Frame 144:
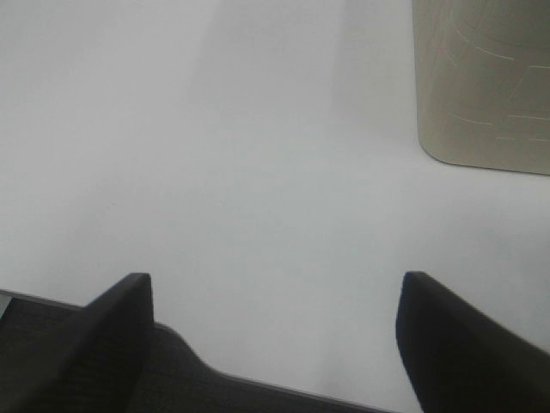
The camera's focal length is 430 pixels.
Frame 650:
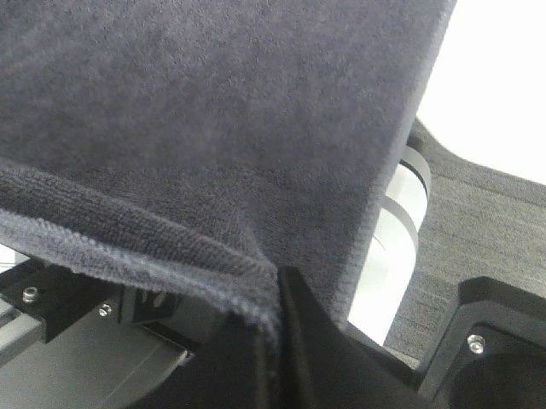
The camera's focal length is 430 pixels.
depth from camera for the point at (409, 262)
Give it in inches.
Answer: 19.4
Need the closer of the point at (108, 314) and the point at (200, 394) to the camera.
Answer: point at (200, 394)
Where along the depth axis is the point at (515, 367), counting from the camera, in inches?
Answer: 9.0
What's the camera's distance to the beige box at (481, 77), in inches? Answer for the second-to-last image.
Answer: 12.4
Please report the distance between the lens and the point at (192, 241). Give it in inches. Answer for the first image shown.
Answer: 14.3
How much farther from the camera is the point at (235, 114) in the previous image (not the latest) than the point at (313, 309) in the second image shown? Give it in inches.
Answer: 13.7
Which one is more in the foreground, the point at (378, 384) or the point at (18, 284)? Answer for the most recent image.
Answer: point at (378, 384)
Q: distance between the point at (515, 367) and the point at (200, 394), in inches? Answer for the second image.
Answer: 8.9
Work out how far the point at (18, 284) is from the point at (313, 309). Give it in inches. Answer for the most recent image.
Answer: 11.0
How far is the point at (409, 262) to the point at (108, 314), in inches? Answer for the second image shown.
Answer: 12.8
